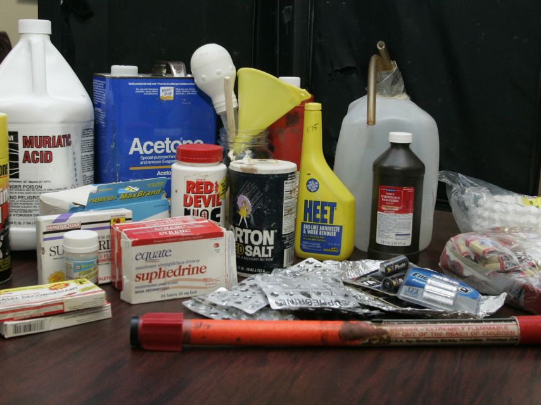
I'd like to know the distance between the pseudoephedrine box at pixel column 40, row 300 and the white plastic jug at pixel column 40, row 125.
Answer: About 0.9 ft.
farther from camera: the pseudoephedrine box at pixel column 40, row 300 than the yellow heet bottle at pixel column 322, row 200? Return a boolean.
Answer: False
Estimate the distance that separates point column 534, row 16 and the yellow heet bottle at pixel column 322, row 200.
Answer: I get 1.4 ft.
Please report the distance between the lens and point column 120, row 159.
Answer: Around 4.5 ft.
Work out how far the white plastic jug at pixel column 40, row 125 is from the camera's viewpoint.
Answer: That's 4.2 ft.
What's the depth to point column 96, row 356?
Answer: About 3.4 ft from the camera.
